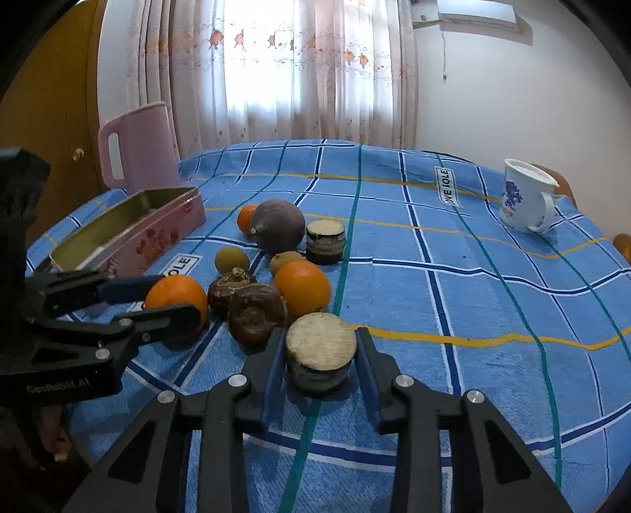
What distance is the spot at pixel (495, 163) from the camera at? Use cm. That's 165.9 cm.
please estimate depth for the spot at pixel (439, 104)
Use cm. Its depth is about 174.7 cm.
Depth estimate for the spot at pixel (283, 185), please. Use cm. That's 38.8 cm.
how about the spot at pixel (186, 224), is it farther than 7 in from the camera Yes
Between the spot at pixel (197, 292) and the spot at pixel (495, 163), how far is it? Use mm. I'd say 2529 mm.
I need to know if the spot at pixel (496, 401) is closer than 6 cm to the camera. No
